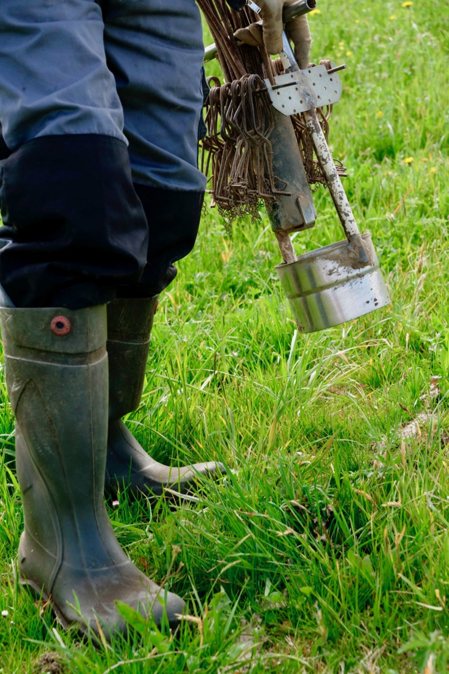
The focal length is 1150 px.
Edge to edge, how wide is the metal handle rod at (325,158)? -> approximately 2 cm
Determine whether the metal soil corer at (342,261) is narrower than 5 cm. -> no
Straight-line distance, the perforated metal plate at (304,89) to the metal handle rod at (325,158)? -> approximately 10 cm
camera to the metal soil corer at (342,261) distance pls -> approximately 156 cm
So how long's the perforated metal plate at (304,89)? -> approximately 10 cm
